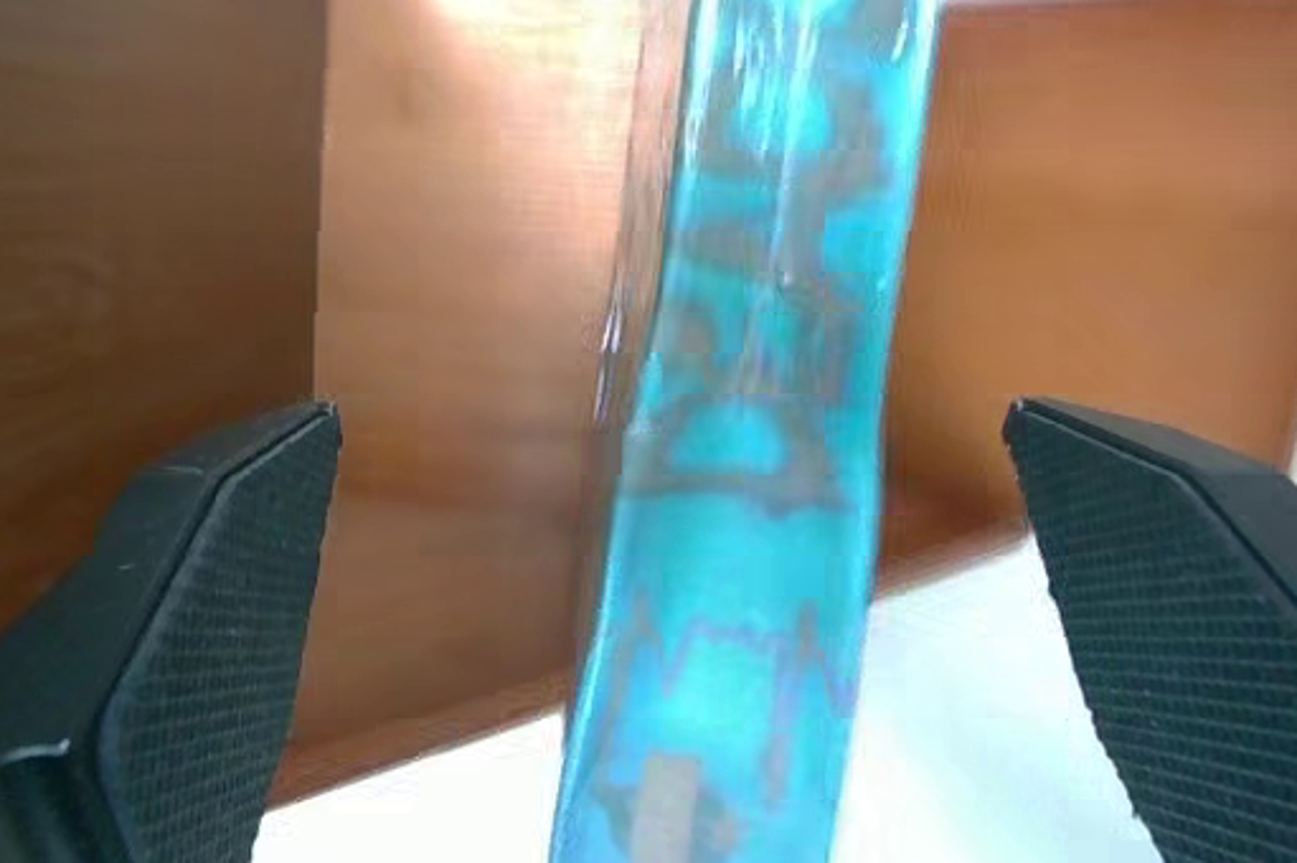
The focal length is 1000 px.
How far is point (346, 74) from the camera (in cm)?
25.5
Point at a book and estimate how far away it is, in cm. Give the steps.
Pixel: (783, 300)
Endpoints: (647, 335), (888, 371)
Span in pixels = √((888 − 647)² + (371 − 335)²) = 244 px
Real span ≈ 2.5 cm
Depth = focal length × real span ÷ span in pixels = 1000 × 2.5 ÷ 244 = 10.2 cm
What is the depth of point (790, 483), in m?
0.097
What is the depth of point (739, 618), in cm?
9.5
